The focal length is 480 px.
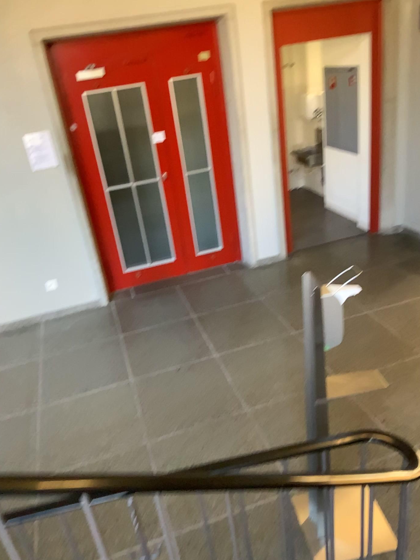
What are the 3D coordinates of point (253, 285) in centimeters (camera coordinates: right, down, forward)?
(43, 6, 481)

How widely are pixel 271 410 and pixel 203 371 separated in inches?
26.5

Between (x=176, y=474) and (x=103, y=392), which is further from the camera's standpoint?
(x=103, y=392)

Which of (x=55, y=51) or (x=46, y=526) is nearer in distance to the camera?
(x=46, y=526)

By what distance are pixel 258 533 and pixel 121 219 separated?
3.30 metres

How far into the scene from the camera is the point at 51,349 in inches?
166

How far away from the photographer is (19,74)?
3885 mm

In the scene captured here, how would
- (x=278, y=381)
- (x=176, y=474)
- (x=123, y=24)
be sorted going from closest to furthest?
(x=176, y=474) → (x=278, y=381) → (x=123, y=24)

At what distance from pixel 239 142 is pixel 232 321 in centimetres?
176

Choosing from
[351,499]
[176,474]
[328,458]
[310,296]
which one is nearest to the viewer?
[176,474]

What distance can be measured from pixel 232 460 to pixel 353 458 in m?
1.79

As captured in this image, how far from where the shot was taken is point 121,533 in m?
2.44

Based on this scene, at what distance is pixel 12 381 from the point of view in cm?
384

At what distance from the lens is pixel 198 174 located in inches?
192

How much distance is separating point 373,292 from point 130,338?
220 cm

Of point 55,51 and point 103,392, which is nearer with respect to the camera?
point 103,392

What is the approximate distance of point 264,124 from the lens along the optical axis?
15.2 ft

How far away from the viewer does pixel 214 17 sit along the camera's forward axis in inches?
166

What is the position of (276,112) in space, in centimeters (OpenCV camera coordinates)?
(64, -161, 464)

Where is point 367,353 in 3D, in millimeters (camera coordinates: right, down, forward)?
(1139, 535, 3522)

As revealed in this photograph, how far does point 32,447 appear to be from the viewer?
10.3 feet

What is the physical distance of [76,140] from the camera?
14.1ft

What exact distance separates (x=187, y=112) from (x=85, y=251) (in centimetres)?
165
